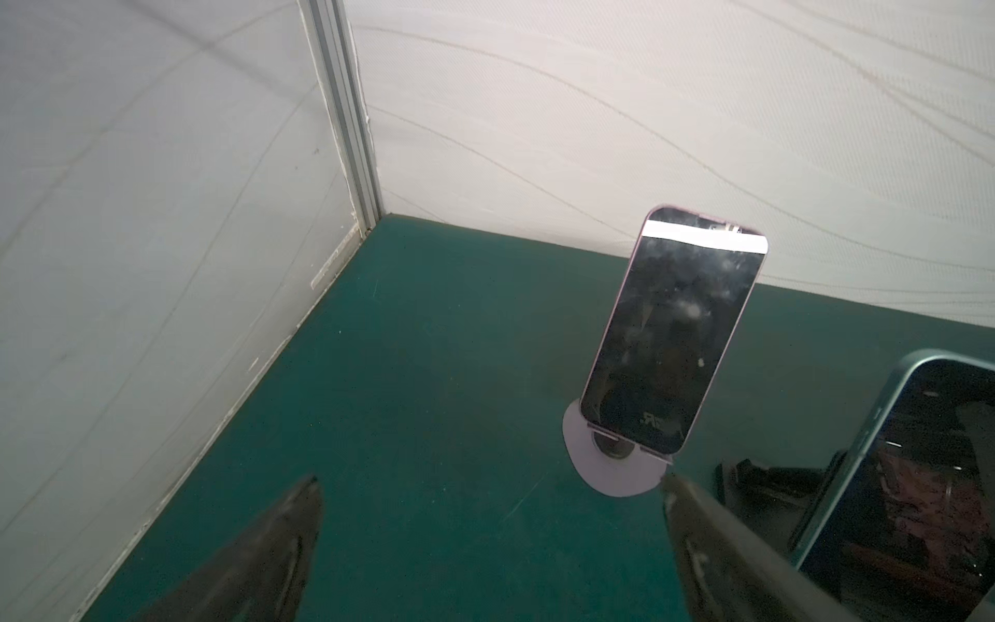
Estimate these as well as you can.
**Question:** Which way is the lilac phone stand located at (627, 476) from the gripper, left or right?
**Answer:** Right.

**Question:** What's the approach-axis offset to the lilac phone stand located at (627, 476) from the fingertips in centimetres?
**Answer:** 12.7 cm.

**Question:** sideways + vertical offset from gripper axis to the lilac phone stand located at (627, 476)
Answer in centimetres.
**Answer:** Right by 11.1 cm, then down by 15.5 cm.

